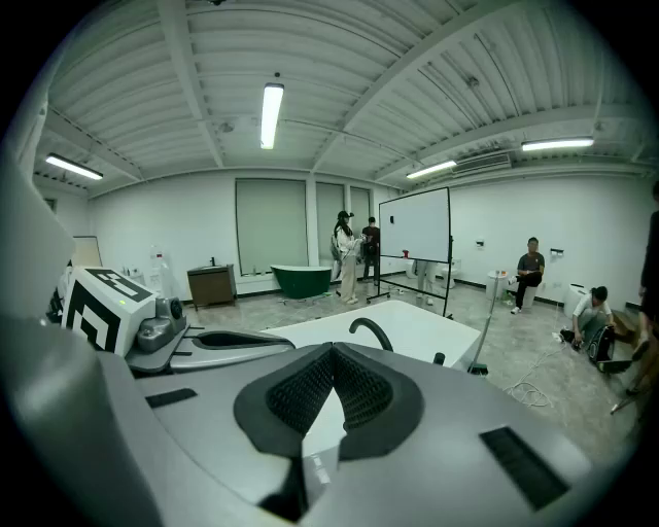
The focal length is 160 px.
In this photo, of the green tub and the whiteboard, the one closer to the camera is the whiteboard.
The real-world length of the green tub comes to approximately 131 cm.
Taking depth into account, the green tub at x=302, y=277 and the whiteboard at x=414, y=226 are 250 cm apart.
